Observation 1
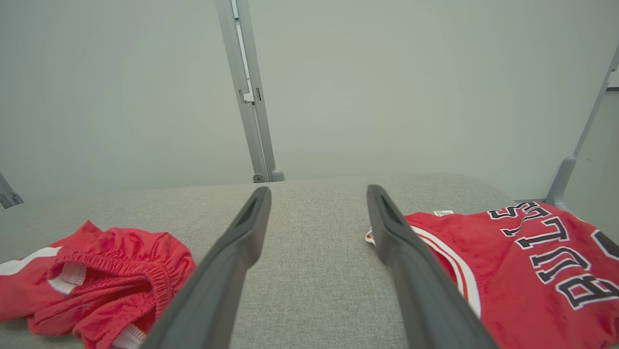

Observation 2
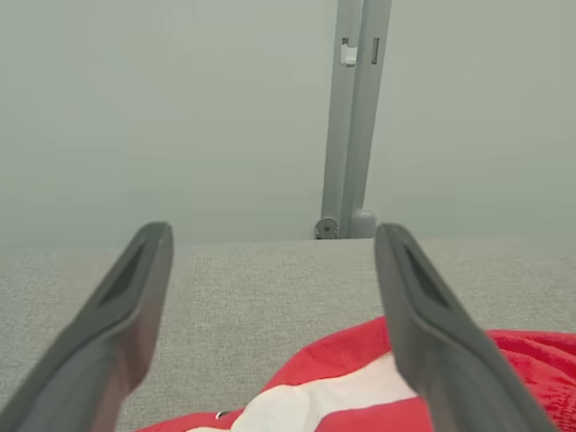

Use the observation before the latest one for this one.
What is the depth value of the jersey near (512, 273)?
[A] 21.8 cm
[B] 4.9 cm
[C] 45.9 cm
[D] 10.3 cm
A
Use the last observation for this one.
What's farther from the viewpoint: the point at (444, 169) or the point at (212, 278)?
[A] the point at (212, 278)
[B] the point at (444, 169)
B
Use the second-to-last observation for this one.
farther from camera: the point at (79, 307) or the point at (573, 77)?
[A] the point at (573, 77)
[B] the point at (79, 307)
A
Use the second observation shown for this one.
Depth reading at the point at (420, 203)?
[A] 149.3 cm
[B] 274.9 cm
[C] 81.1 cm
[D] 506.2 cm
C
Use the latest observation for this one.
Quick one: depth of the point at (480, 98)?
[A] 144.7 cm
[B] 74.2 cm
B
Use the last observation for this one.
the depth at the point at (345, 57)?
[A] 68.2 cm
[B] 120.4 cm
A
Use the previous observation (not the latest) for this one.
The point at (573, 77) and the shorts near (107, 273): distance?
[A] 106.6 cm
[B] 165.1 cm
A
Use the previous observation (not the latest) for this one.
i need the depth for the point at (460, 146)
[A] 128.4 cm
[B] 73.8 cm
B
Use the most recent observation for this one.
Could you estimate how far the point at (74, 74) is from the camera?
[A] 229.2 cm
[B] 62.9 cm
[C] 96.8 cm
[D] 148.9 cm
B
